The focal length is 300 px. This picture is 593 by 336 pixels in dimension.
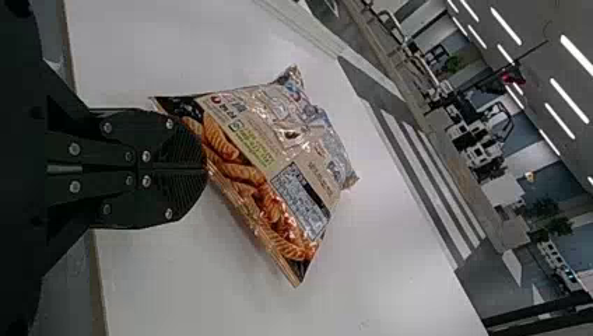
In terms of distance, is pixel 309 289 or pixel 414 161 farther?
pixel 414 161

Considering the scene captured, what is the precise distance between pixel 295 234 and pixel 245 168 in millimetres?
60

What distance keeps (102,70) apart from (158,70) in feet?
0.173

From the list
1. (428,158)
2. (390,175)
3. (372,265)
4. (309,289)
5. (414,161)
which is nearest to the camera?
(309,289)

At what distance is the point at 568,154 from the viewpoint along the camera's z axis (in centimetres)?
1037.6

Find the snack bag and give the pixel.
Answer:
(273, 150)

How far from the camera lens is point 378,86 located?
517.1 centimetres

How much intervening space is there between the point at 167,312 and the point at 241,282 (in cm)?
5.8

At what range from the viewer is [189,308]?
0.184 meters

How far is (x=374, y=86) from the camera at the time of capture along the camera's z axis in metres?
4.899

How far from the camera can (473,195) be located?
642.5 cm

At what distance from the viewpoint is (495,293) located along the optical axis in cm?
385.1

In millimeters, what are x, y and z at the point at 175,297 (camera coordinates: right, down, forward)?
(-76, 79, 182)

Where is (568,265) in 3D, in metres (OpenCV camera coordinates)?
(10.273, 3.794, 11.592)

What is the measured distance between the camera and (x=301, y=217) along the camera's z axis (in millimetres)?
229

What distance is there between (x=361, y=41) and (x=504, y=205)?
538.4 centimetres

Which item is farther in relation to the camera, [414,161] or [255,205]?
[414,161]

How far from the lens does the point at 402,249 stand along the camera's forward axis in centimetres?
45.7
